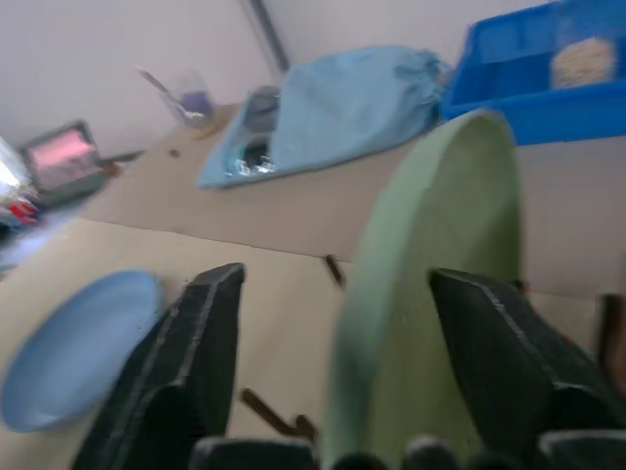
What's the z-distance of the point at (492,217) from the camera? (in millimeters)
Around 166 millimeters.
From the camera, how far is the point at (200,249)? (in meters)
Around 0.494 meters.
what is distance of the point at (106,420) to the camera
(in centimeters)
Around 5.7 centimeters.
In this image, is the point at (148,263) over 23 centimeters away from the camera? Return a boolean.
True
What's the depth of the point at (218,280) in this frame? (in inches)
Around 3.2 inches.
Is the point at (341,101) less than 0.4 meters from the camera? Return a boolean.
False
